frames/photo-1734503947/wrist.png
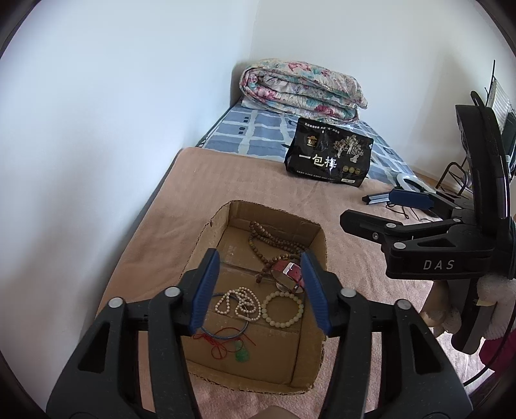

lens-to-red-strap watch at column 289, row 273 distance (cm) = 24.3
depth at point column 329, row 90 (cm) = 91.0
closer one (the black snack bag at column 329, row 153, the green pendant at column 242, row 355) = green pendant
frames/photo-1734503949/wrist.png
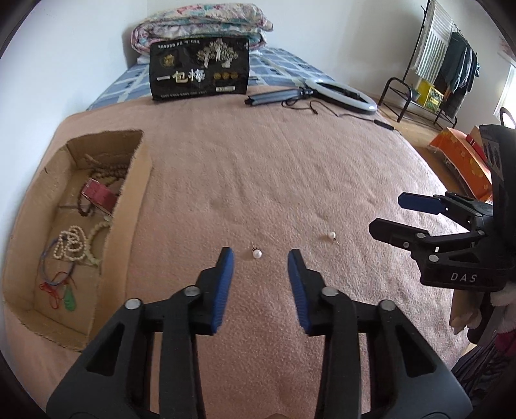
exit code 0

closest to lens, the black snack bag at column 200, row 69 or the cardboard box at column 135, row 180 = cardboard box
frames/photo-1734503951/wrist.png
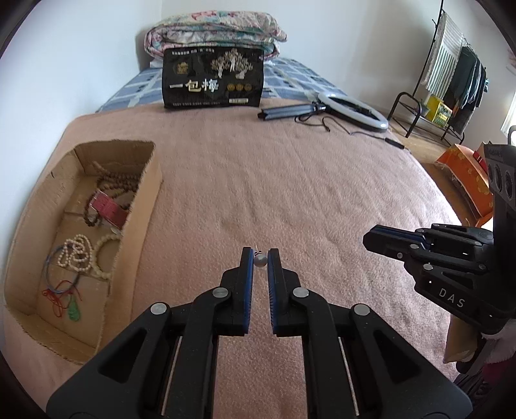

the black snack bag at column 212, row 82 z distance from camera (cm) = 38.2
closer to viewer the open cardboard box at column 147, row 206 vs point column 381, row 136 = open cardboard box at column 147, row 206
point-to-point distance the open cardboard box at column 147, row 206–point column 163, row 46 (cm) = 97.3
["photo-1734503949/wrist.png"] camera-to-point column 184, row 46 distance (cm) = 32.0
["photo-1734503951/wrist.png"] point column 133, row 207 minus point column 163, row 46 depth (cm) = -51.1
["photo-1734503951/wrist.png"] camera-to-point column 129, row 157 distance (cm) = 23.0
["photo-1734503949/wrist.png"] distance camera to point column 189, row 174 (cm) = 25.7
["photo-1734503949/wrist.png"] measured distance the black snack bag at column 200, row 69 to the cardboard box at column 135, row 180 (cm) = 33.0
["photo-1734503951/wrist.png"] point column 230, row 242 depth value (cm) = 21.7
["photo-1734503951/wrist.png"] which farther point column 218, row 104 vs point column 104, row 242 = point column 218, row 104
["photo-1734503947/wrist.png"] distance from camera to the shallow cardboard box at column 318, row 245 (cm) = 30.6
